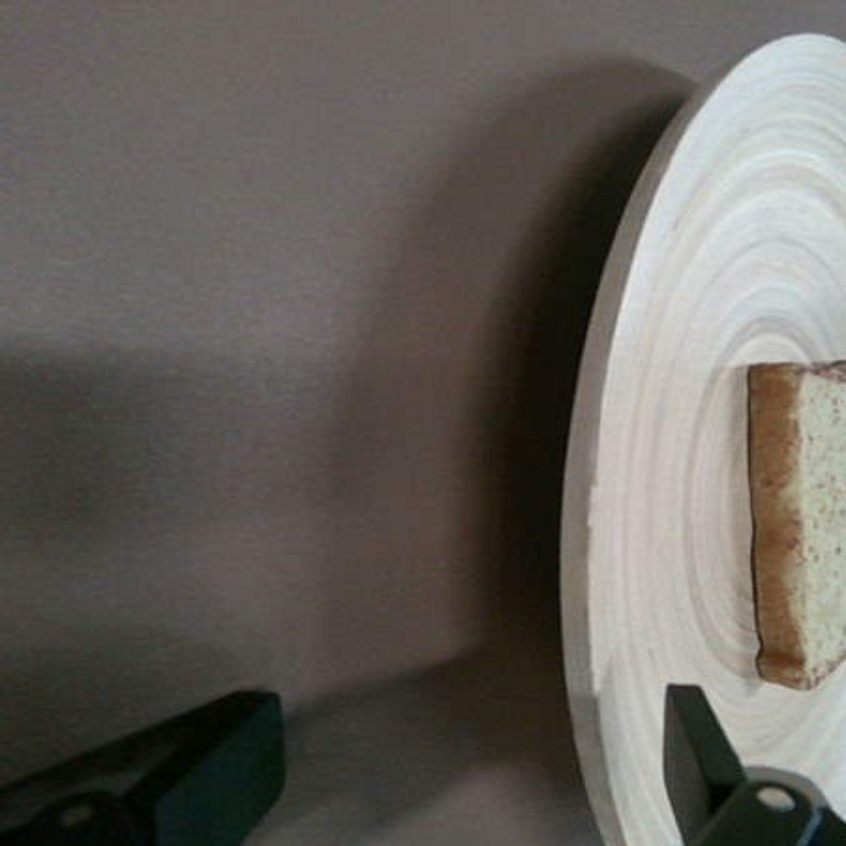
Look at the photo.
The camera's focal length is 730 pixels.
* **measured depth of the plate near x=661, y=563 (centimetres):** 21.3
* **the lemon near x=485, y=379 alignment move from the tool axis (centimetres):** No lemon in this image
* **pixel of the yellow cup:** Can't see any yellow cup
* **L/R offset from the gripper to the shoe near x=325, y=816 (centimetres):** Can't see any shoe
